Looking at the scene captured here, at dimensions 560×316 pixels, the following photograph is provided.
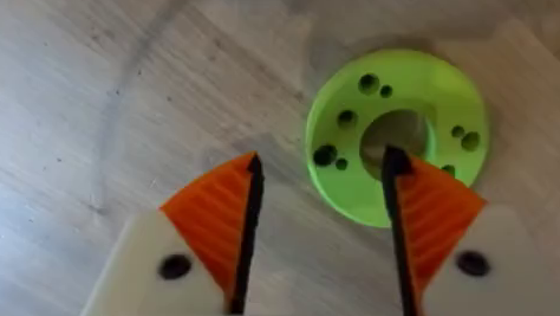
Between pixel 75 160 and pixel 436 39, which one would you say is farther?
pixel 75 160

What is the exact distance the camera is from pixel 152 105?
0.221 metres

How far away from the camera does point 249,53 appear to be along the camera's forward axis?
0.212 metres

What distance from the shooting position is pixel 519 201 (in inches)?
9.20

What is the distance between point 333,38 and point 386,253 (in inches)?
4.88

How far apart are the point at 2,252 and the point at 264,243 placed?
14.3 cm

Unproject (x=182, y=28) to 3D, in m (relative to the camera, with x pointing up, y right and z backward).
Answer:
(0.061, -0.046, -0.209)

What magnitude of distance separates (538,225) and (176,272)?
205 millimetres

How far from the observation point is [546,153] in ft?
0.736

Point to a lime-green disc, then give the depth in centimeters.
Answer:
(396, 129), 21.6 centimeters

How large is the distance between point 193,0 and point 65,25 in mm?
61

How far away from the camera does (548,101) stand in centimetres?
21.6

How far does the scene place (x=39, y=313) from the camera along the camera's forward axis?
0.854 feet

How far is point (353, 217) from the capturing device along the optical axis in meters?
0.218

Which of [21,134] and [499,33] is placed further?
[21,134]

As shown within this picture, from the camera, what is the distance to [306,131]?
0.733 feet

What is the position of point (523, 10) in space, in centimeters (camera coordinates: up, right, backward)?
(7.2, 11.9, -20.2)

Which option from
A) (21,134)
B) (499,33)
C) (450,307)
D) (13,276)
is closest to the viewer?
(450,307)
